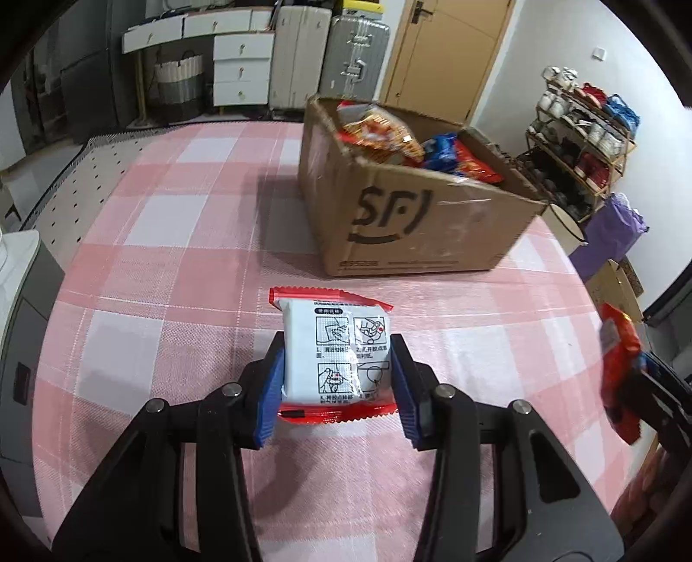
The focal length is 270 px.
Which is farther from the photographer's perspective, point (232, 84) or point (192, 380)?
point (232, 84)

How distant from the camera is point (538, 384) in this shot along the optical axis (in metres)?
0.216

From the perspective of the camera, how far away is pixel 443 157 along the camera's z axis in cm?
26.9

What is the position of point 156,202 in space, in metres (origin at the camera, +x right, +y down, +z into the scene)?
(-0.231, -0.090, 0.272)

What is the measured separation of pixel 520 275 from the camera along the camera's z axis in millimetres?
325

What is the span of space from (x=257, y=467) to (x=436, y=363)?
169 mm

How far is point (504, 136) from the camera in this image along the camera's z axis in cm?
207.3

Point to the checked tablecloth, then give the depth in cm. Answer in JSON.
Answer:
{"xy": [173, 268], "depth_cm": 22.2}

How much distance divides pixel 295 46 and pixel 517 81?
2.178 meters

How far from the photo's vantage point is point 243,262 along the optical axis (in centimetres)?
24.4

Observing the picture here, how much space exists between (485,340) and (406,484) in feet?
0.540

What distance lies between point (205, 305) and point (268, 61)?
1.795m

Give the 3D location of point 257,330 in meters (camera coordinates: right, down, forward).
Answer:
(-0.066, 0.046, 0.205)

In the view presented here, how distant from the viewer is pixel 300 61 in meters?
1.307

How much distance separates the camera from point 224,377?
0.574 ft

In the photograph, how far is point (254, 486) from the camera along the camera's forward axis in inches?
5.12

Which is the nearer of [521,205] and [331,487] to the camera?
[331,487]

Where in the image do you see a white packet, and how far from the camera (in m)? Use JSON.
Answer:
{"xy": [335, 352], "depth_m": 0.112}

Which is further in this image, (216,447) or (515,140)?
(515,140)
